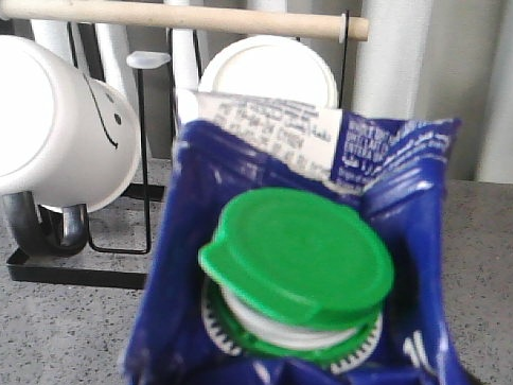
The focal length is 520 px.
Question: If the cup were shoved straight toward the green cap @ [296, 254], which way would it slide in the camera's view, left or right? Format: JSON
Answer: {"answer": "right"}

Question: From the camera's view, which side of the green cap @ [296, 254] should I push, right or left, to slide it away from the cup? Format: JSON
Answer: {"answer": "left"}

Question: If the green cap @ [296, 254] were put where the cup is and the cup where the green cap @ [296, 254] is, would the cup be moving toward the camera? Format: JSON
Answer: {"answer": "yes"}

